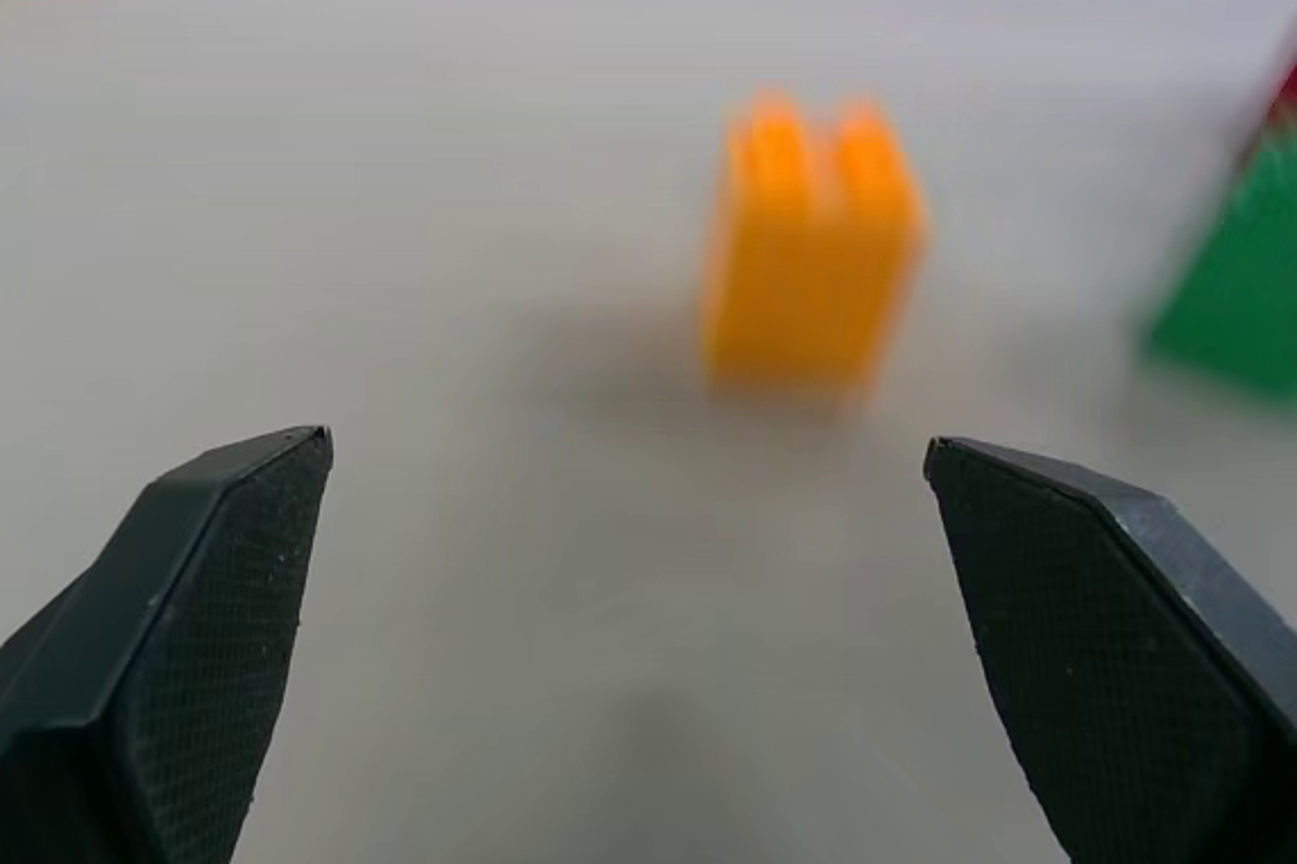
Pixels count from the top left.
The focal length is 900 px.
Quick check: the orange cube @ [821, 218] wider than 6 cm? no
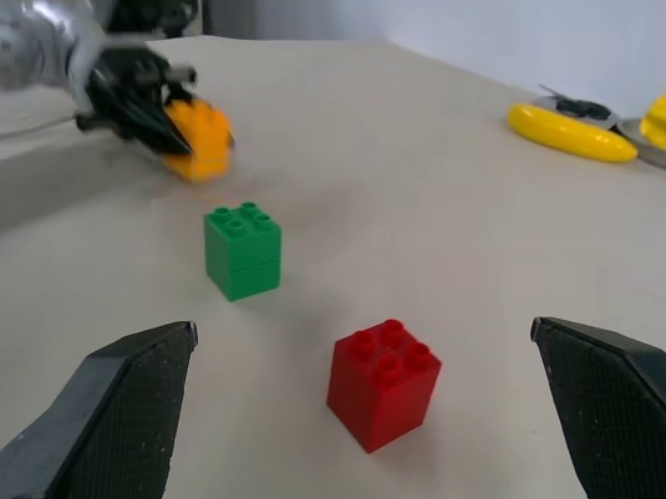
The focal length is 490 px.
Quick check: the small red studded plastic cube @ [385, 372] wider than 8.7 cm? no
